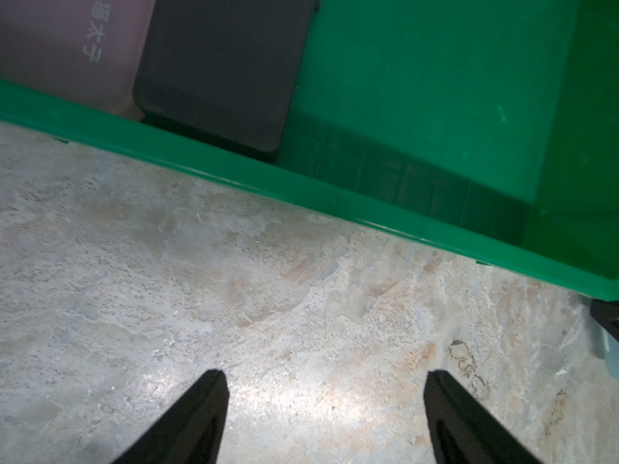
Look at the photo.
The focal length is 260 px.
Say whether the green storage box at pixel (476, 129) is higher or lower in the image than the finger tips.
Higher.
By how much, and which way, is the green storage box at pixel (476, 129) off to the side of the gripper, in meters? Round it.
0.11 m right.
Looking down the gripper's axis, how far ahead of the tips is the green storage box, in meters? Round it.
0.14 m.
